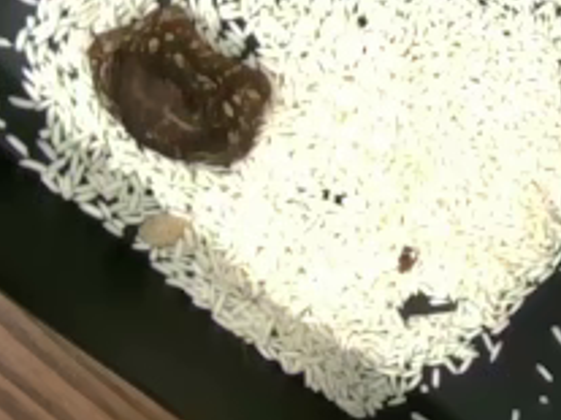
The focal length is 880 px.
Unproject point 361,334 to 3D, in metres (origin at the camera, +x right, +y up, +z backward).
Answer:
(0.024, -0.036, -0.257)

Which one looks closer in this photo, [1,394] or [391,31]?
[391,31]

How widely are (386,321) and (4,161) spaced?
10.9cm

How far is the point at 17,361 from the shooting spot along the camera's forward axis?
0.27m

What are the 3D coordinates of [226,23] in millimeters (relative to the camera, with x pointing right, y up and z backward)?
(-13, 48, -236)

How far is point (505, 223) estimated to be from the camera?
24.4 cm

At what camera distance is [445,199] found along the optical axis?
9.57 inches

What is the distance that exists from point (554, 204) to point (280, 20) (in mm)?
90

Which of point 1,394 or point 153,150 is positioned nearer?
point 153,150

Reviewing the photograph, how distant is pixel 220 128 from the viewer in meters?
0.24

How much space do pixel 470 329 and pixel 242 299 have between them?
0.07 metres

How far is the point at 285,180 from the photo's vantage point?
245 mm

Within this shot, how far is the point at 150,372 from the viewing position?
0.23m

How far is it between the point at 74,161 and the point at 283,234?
0.06 meters

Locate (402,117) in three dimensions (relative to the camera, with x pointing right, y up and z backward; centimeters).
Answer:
(3.3, 2.5, -23.8)

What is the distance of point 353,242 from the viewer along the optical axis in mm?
249

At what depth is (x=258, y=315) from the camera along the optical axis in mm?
258

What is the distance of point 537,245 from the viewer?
0.805 ft

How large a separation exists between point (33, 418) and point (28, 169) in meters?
0.07
